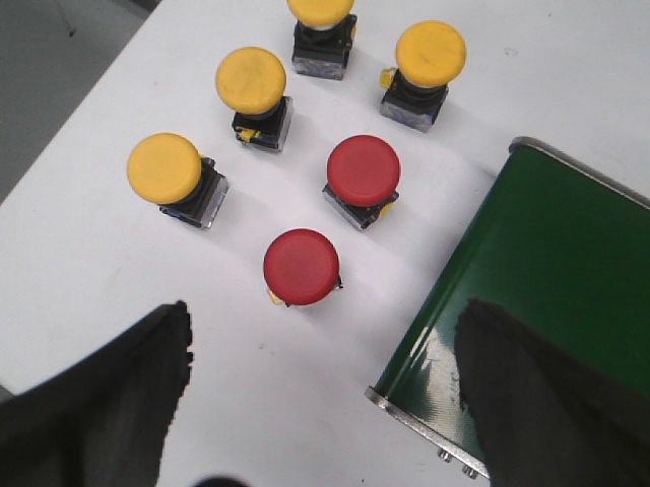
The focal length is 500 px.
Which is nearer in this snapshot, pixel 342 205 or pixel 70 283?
pixel 342 205

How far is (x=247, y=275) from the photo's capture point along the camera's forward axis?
323 millimetres

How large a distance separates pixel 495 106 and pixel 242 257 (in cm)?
20.0

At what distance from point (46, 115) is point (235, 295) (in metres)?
1.06

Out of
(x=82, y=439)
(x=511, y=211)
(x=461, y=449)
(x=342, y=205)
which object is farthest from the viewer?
(x=342, y=205)

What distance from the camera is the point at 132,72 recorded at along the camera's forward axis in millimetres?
352

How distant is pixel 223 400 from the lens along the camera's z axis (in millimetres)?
308

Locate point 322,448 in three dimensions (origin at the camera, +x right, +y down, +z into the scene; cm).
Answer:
(-0.2, 13.7, 30.2)

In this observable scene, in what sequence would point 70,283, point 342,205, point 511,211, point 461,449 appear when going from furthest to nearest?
point 70,283 → point 342,205 → point 511,211 → point 461,449

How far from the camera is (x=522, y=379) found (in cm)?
9.2

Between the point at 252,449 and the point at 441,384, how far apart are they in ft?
0.43

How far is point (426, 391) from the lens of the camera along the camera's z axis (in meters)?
0.24

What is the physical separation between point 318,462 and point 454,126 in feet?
0.76

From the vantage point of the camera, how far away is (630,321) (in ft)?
0.81

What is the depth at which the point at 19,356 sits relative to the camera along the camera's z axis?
31.6cm

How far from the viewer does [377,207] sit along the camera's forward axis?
0.29 meters

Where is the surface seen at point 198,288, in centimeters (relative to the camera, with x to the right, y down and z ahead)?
(-8.2, 4.4, 32.2)

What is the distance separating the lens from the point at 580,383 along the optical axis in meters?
0.08

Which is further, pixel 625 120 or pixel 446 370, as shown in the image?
pixel 625 120

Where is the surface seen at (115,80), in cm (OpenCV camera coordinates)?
(-14.7, -9.8, 35.1)

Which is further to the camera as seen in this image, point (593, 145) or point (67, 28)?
point (67, 28)

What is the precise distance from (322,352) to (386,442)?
0.213 ft

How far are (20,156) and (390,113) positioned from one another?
1.08 m
